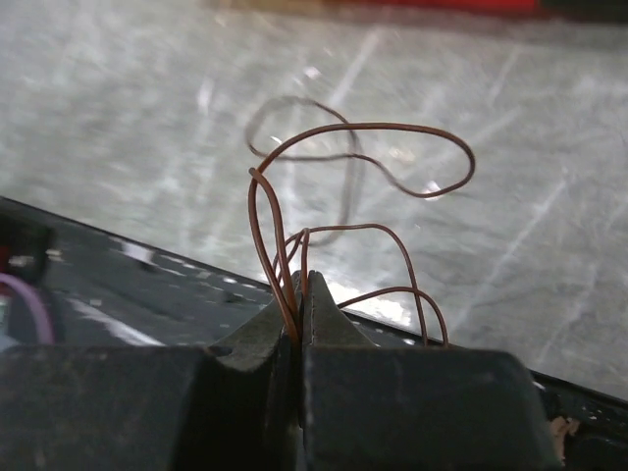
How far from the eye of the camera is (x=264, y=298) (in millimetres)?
242

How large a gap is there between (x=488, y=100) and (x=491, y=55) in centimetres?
2.3

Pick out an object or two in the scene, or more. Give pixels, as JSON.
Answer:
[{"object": "brownish cable", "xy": [368, 126]}]

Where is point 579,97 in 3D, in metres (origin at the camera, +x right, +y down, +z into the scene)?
(0.115, -0.061, 0.170)

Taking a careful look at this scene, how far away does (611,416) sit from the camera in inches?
6.21

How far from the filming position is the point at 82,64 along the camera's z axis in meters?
0.35

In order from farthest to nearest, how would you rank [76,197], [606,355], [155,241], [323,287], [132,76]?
[76,197] → [132,76] → [155,241] → [606,355] → [323,287]

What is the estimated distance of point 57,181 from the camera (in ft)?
1.18

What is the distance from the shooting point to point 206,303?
10.39 inches

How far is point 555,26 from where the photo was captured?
176mm

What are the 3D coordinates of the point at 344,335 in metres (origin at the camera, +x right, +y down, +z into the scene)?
(0.005, 0.022, 0.085)

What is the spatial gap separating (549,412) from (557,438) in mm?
10

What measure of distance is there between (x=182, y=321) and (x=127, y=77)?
0.21 metres

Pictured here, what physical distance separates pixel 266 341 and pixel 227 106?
222 mm

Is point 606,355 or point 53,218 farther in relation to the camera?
point 53,218

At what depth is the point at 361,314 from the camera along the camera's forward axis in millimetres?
212

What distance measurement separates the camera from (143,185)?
0.990 feet

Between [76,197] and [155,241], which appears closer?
[155,241]
